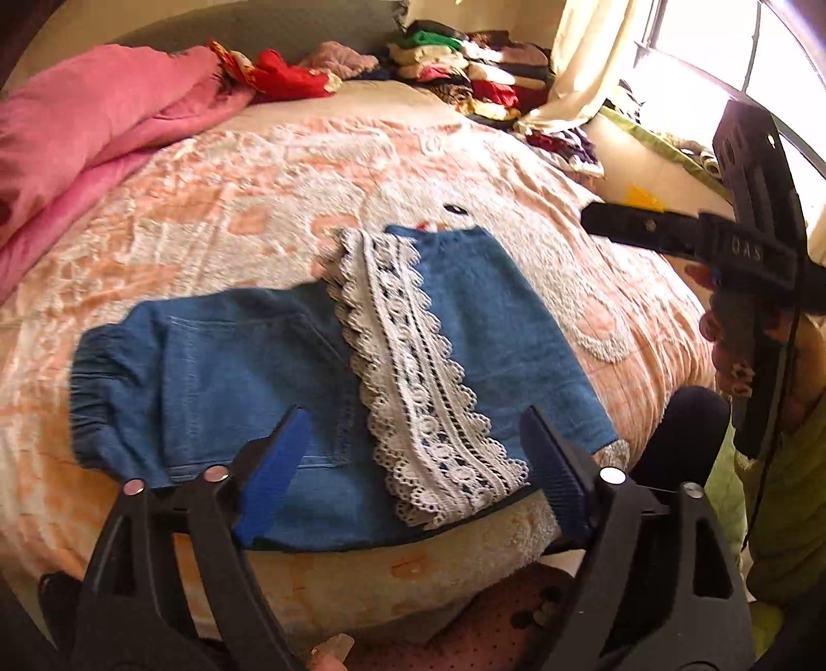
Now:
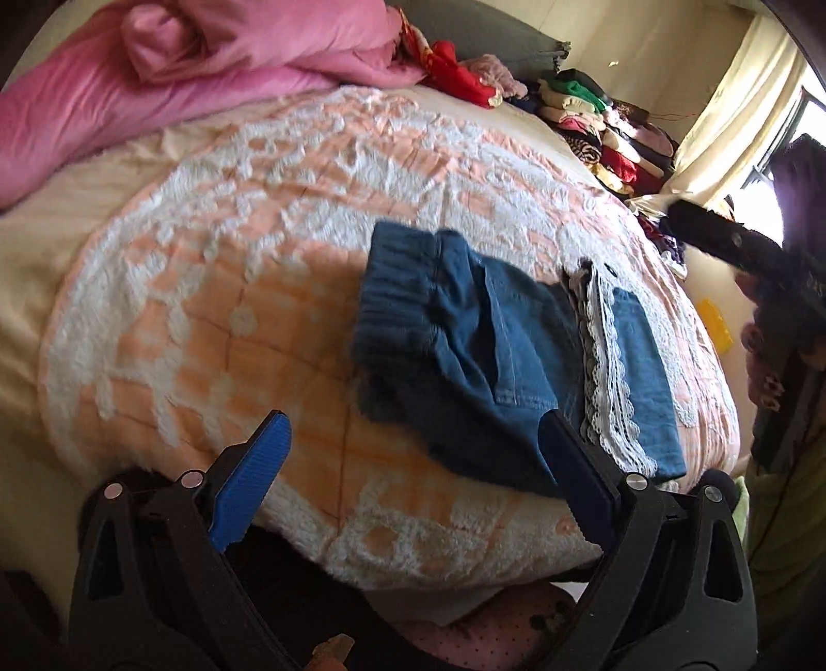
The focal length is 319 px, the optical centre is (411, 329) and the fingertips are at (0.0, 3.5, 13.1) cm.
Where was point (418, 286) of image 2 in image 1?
[96, 388]
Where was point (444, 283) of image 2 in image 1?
[121, 372]
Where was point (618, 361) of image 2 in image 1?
[432, 338]
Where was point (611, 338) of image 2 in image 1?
[409, 312]
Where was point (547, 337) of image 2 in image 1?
[296, 356]
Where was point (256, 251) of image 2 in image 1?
[54, 386]
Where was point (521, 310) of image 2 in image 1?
[252, 341]
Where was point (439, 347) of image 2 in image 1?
[101, 447]
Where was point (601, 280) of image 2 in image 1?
[376, 245]
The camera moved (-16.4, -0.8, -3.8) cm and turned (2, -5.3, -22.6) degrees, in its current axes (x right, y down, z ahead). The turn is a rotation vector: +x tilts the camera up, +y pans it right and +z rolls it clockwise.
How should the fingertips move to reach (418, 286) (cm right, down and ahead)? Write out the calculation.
In image 1: (96, 388)
Lens distortion: too large to triangulate
Depth by eye ≈ 15.9 cm
Right of the camera = (x − centre x) × depth / focal length = (418 − 411) × 15.9 / 319 = 0.3 cm
Down from the camera = (y − centre y) × depth / focal length = (286 − 329) × 15.9 / 319 = -2.1 cm
From the fingertips = (right, down, depth) − fingertips = (0.3, -2.1, 15.9) − (0.0, 3.5, 13.1) = (0.3, -5.6, 2.8) cm
Would closing now pinch that exact spot? no
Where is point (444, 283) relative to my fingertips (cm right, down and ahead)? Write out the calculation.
In image 1: (121, 372)
Lens distortion: too large to triangulate
Depth by eye ≈ 16.5 cm
Right of the camera = (x − centre x) × depth / focal length = (444 − 411) × 16.5 / 319 = 1.7 cm
Down from the camera = (y − centre y) × depth / focal length = (283 − 329) × 16.5 / 319 = -2.4 cm
From the fingertips = (right, down, depth) − fingertips = (1.7, -2.4, 16.5) − (0.0, 3.5, 13.1) = (1.7, -5.9, 3.4) cm
Would closing now pinch that exact spot? no
